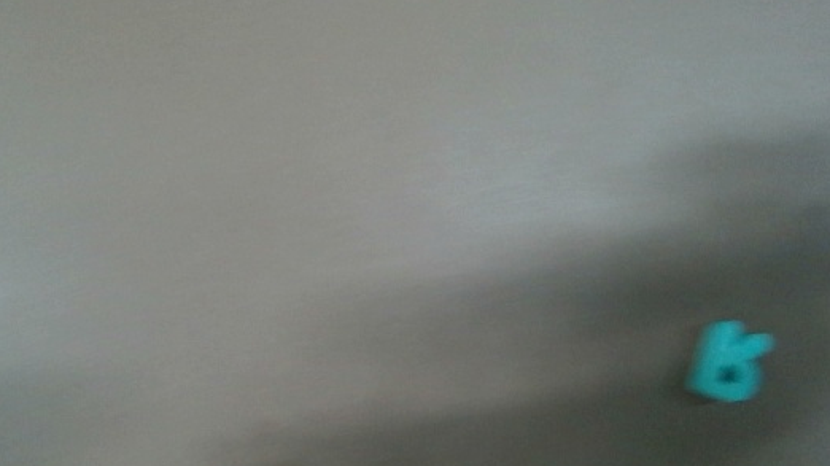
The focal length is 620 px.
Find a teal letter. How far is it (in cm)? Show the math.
Pixel: (727, 363)
Edge pixels: (696, 350), (760, 373)
Apparent size = sqrt((760 - 696)^2 + (373 - 350)^2) = 68 px
True size: about 3.2 cm
Distance from the camera = focal length * true size / apparent size = 620 * 3.2 / 68 = 29.2 cm
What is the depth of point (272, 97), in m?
0.257
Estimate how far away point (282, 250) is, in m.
0.256
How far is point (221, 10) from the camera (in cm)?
25.5
